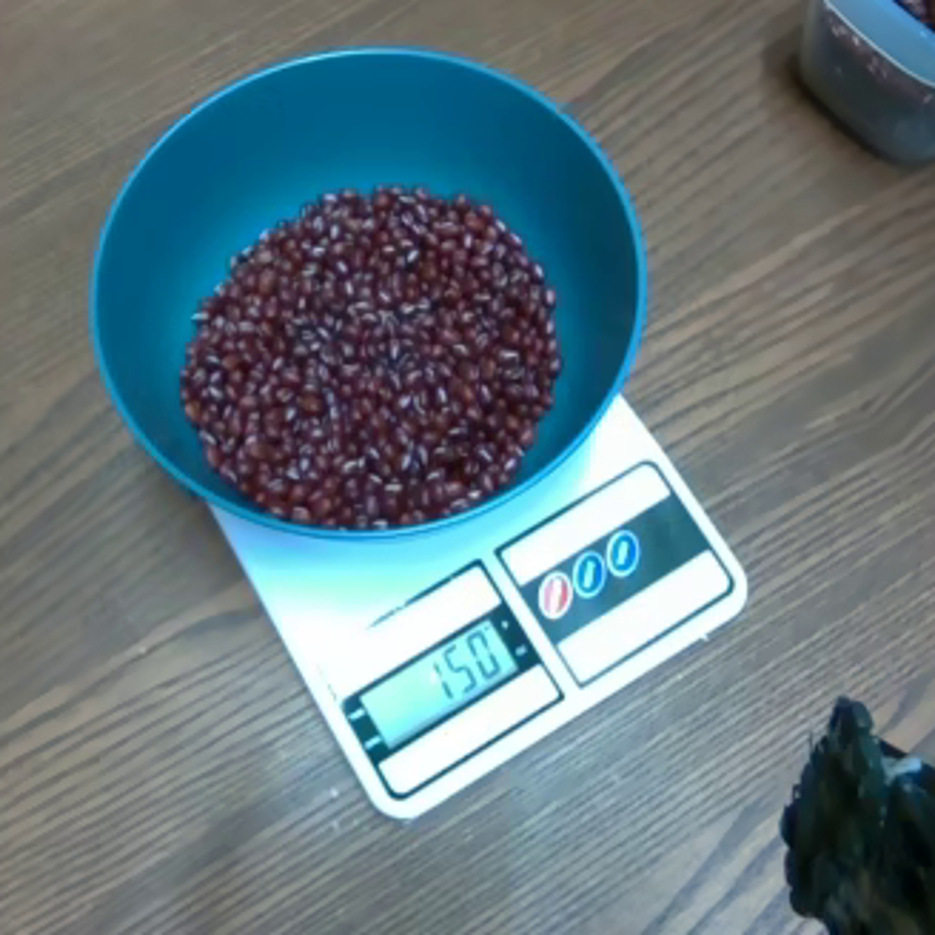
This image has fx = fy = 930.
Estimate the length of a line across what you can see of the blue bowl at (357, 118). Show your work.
Actual size ≈ 16.9 cm
Edges: (92, 293), (645, 293)
Apparent size = 645 - 92 = 553 px
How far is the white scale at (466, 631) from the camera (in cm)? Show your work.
Actual size ≈ 15.1 cm
Edges: (303, 671), (670, 462)
Apparent size = sqrt((670 - 303)^2 + (671 - 462)^2) = 422 px
Depth = focal length * actual size / apparent size = 930 * 15.1 / 422 = 33.3 cm
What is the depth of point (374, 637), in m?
0.32
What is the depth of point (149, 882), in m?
0.32
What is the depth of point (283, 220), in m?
0.35
